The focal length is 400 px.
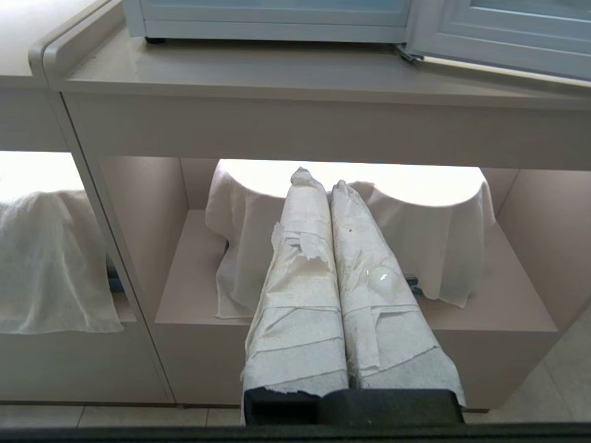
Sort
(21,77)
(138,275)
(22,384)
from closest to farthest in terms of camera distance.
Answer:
(21,77)
(138,275)
(22,384)

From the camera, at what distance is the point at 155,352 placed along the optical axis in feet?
2.820

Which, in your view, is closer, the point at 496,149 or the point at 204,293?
the point at 496,149

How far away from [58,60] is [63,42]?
1.10 inches

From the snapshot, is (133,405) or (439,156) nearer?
(439,156)

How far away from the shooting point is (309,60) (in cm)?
50.5

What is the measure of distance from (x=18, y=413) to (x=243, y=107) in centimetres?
106.7

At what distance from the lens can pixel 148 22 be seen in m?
0.501

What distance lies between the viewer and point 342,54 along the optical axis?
0.523 meters

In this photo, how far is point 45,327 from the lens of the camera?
2.560 feet

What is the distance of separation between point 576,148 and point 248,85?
0.427m

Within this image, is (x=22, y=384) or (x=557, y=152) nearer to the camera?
(x=557, y=152)

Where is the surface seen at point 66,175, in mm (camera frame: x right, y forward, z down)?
(-445, 770, -89)

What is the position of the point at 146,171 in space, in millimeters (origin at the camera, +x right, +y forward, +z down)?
(-270, 722, -91)

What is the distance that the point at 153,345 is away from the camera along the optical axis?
84.1 centimetres

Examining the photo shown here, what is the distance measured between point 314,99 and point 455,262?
48.3 cm

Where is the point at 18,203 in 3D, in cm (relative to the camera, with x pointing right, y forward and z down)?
(-51.6, 73.7, -3.3)

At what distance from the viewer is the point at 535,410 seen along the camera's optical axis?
3.677 ft

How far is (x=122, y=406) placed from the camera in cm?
104.3

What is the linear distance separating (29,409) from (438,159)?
1.167 metres

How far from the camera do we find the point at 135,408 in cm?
104.4

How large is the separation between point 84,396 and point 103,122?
2.694 feet

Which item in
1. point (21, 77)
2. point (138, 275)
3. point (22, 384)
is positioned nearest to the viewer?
point (21, 77)
